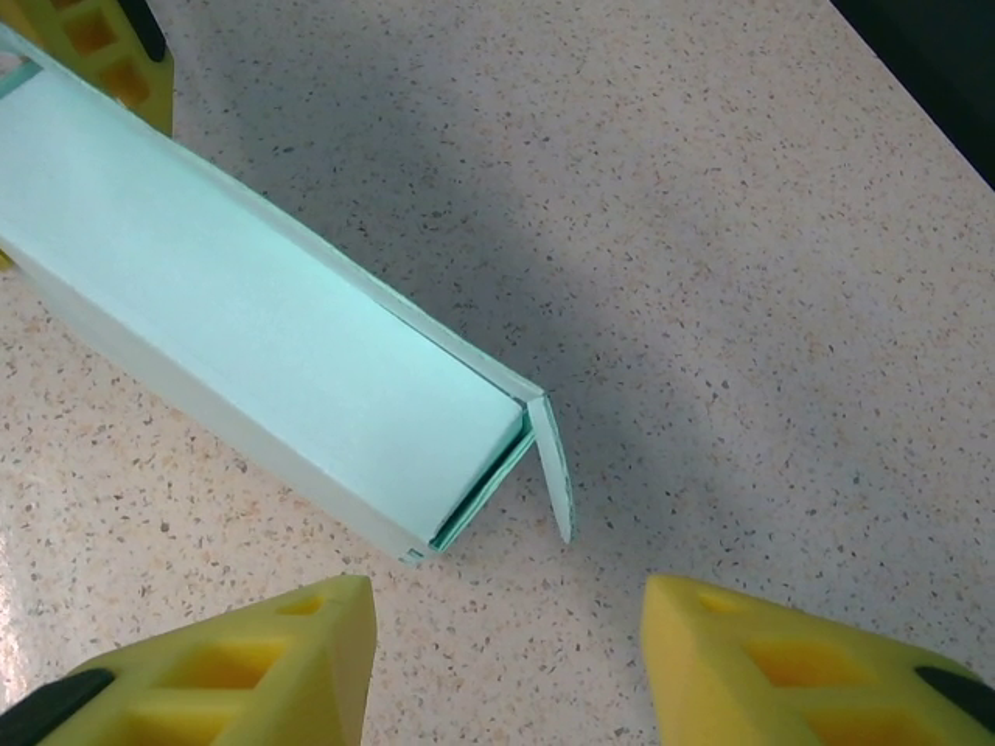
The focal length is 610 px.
To point the jaws dead-on at the box located at (249, 327), how much should they move horizontally and vertically in the gripper frame? Report lengths in millimeters.
Answer: 57 to the left and 23 up
What's the along-axis gap between the gripper tips and the box located at (249, 327)? Report lengths in millimeters.
Answer: 57
